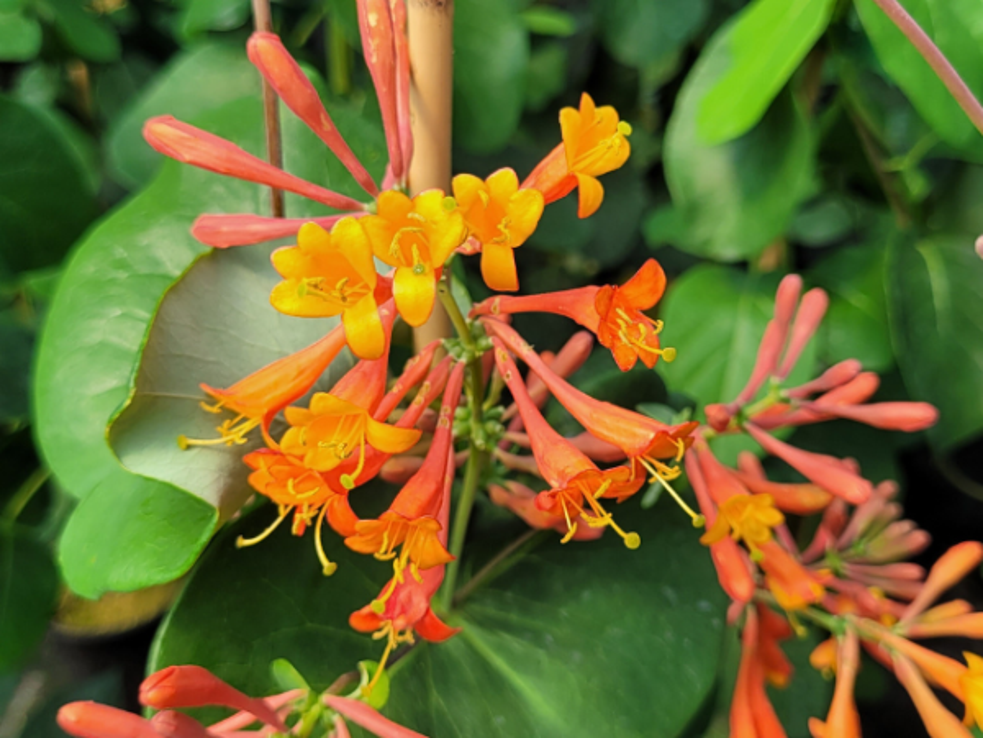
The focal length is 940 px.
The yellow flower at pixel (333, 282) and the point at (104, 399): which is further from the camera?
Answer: the point at (104, 399)
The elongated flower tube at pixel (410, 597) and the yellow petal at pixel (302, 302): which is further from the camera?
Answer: the elongated flower tube
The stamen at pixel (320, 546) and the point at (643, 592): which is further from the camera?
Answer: the point at (643, 592)
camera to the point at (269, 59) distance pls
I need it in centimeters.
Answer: around 14.9 cm
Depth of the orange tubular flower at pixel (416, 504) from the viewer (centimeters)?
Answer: around 15.6 cm
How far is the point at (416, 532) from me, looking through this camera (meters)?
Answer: around 0.153 m
